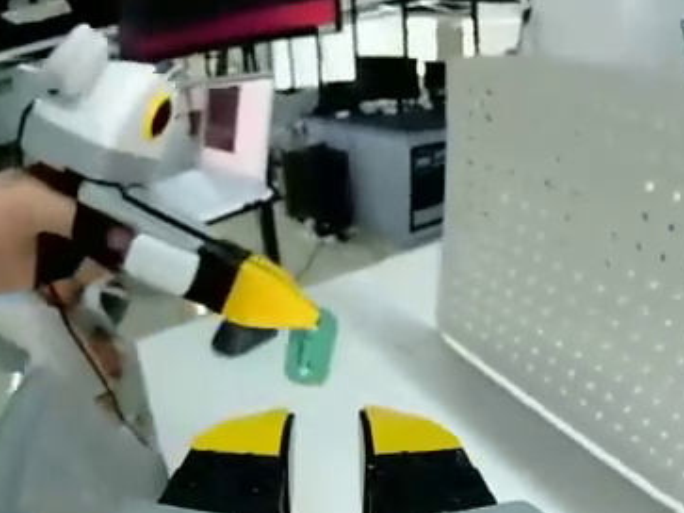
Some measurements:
1. Tell me the distance from the viewpoint to point <195, 342>.
0.55 meters
2. What's the depth of point <315, 25> in this frame?
0.57 meters
3. Which has more distance from the camera: point <146, 57> or point <451, 325>?
Point <146, 57>
4. When you look at this picture and think about how far things are from the camera, which would you say is nearer, point <242, 34> or point <447, 444>?
Point <447, 444>
5. What's the z-distance of point <387, 36> from the camera?
4.48 meters
6. Point <315, 25> from point <451, 325>, distance?
0.51 meters
